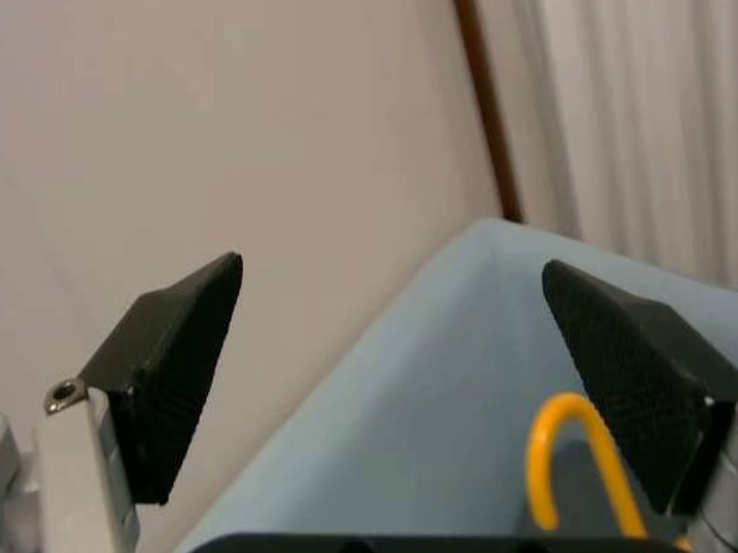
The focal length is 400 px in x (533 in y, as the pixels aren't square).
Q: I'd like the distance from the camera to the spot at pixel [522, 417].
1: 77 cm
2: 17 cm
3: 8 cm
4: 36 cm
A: 1
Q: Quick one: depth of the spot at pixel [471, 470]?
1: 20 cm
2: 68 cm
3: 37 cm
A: 2
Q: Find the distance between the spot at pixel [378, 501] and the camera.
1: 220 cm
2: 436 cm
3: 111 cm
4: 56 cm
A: 4
